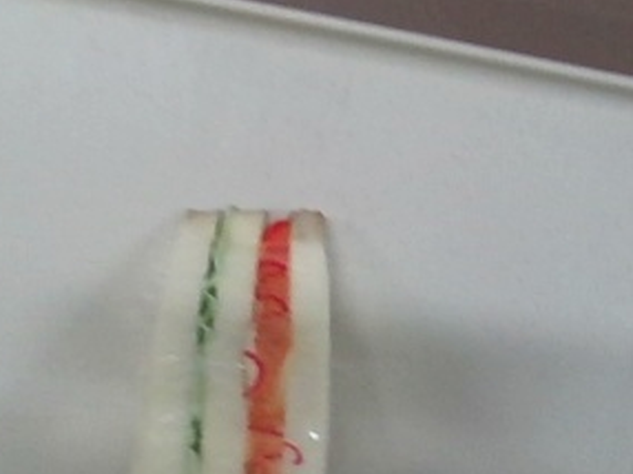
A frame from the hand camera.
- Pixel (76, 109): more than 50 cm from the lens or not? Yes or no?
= no
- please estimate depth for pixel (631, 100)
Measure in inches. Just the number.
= 11.6
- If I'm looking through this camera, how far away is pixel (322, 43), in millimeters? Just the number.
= 284
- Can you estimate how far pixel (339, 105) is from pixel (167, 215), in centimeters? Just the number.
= 6.7
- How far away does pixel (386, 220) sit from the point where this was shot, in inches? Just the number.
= 11.5
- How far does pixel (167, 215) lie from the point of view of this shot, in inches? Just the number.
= 11.3
